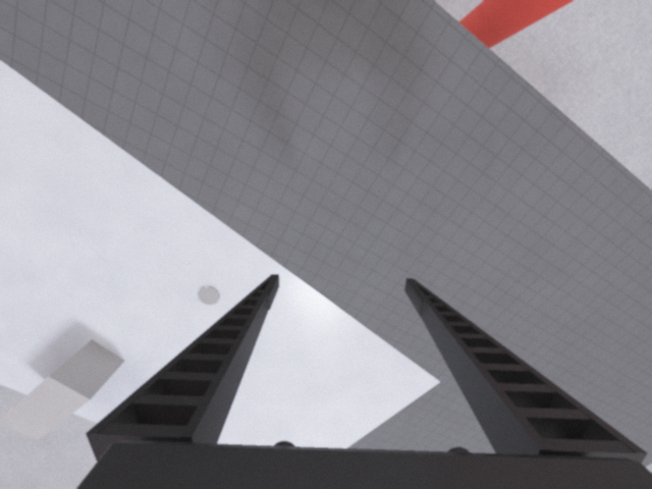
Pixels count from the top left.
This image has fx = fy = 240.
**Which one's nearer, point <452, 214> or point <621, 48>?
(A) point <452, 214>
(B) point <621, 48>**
A

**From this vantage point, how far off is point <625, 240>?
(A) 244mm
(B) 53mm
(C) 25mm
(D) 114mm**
A

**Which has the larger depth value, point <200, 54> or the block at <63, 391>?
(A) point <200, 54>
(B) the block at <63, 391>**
B

